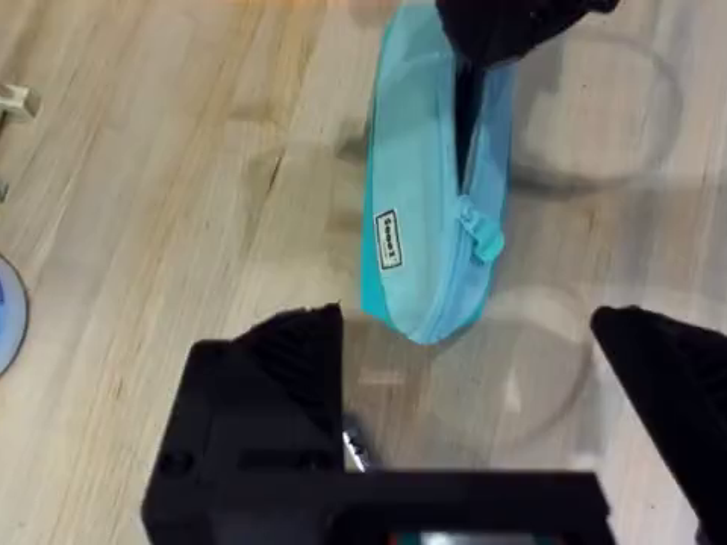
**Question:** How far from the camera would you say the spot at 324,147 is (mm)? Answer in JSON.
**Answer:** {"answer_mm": 381}

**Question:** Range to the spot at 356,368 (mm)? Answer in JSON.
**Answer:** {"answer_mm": 349}

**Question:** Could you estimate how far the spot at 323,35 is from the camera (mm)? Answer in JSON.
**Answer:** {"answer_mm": 399}

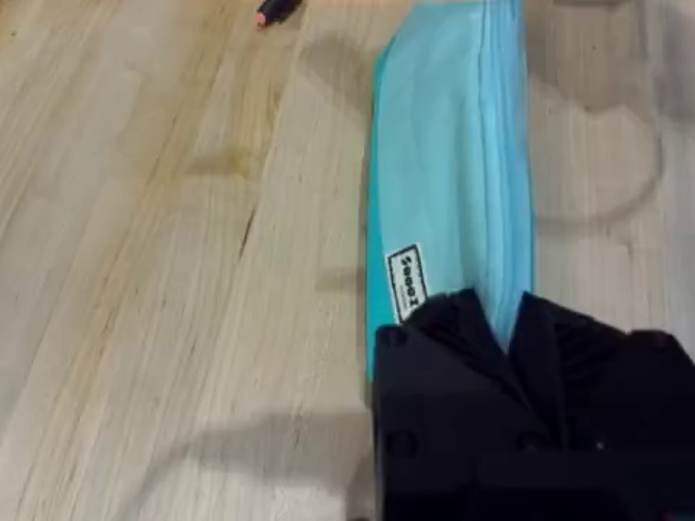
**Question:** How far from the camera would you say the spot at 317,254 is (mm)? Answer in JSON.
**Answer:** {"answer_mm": 292}

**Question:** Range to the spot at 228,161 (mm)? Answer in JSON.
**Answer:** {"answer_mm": 318}

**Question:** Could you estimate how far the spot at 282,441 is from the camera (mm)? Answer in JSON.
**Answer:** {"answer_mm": 254}

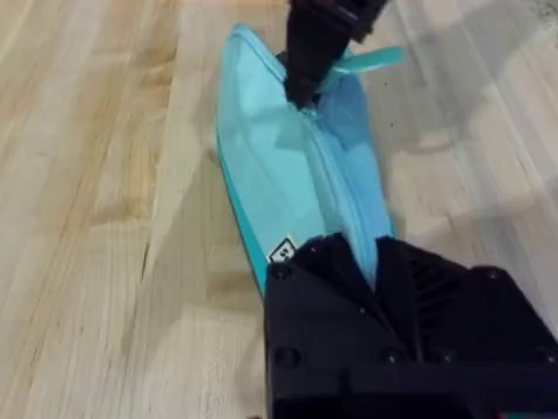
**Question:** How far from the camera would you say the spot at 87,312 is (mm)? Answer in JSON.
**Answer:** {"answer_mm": 267}

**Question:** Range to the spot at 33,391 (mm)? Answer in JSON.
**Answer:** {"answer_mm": 241}

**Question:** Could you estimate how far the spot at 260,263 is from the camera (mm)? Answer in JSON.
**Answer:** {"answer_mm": 231}

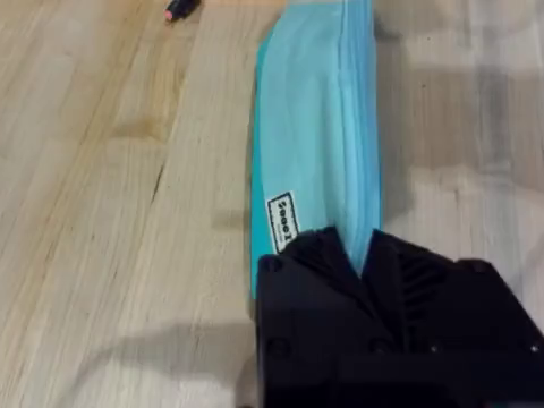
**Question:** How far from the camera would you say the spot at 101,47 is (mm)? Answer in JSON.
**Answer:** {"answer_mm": 341}

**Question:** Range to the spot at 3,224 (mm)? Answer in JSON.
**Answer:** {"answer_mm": 278}

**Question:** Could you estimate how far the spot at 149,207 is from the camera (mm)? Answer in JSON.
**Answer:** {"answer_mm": 286}

